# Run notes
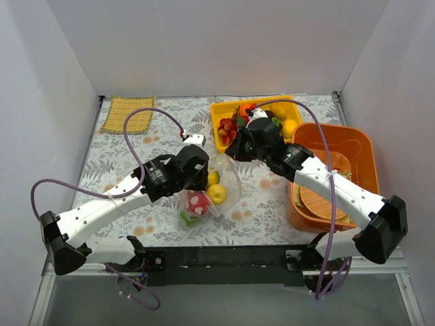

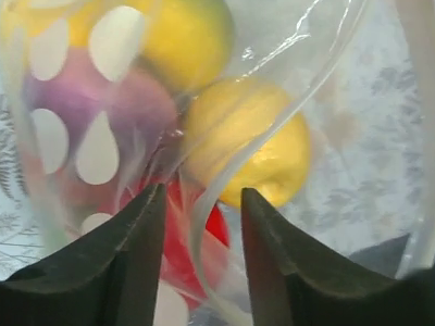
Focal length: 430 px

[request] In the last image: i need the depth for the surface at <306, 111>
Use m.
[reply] around 0.359 m
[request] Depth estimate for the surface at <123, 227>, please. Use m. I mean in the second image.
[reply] around 0.104 m
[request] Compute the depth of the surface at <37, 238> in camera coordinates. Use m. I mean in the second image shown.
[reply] around 0.327 m
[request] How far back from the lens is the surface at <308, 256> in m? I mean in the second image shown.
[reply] around 0.088 m
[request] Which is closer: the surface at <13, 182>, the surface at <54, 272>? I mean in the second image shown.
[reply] the surface at <54, 272>
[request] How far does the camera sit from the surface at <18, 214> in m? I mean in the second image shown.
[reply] around 0.321 m
